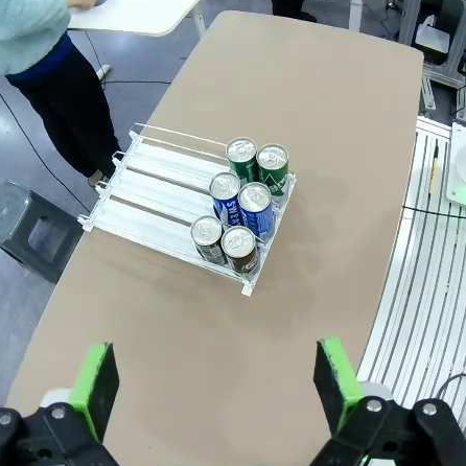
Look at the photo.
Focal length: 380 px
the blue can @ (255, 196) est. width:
5.0 cm.
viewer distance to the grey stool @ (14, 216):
141.5 cm.
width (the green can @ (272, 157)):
4.7 cm.
